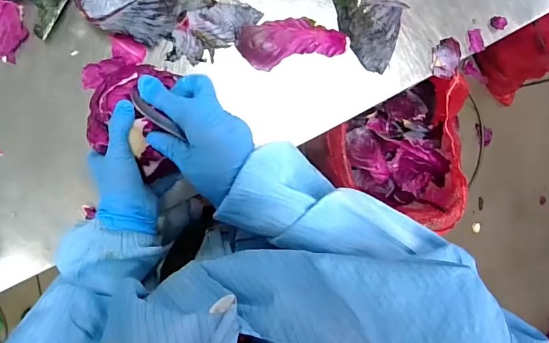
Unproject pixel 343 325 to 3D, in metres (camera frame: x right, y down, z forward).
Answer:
(0.045, 0.089, 0.241)

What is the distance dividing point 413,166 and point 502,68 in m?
0.606

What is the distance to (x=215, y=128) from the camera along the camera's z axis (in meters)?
0.381

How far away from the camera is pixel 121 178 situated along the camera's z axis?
383 millimetres

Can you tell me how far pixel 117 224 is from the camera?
1.201ft

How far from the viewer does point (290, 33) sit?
530 mm

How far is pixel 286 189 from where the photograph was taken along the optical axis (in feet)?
1.296

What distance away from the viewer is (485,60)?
117.9cm

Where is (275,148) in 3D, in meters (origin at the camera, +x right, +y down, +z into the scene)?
(0.001, -0.023, 0.431)

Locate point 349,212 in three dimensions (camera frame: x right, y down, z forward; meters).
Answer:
(0.074, 0.038, 0.407)

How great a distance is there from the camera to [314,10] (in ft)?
1.760

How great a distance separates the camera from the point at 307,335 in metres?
0.233

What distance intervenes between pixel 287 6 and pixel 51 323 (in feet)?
1.527

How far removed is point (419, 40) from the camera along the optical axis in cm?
56.2
